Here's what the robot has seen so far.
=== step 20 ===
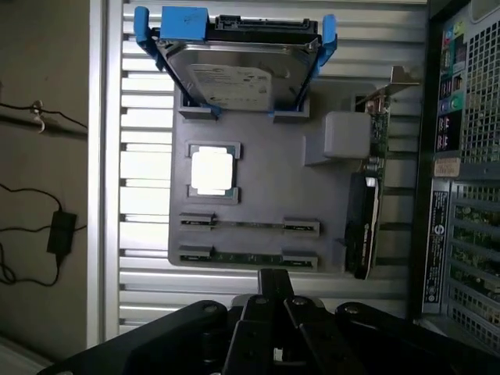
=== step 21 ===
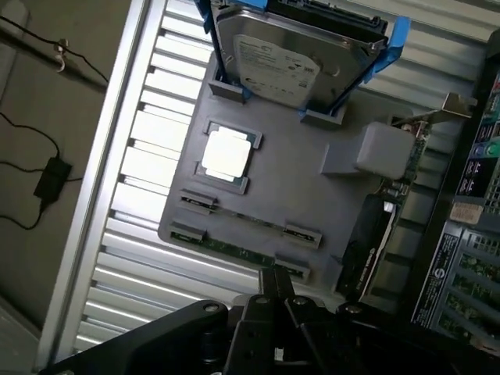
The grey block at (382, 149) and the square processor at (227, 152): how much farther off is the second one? 0.125 metres
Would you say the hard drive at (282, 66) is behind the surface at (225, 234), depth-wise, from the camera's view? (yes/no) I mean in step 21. No
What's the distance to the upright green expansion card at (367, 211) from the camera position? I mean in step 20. 0.258 metres
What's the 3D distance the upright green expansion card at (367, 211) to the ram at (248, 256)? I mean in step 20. 0.136 metres
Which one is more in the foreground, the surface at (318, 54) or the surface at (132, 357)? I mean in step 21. The surface at (132, 357)
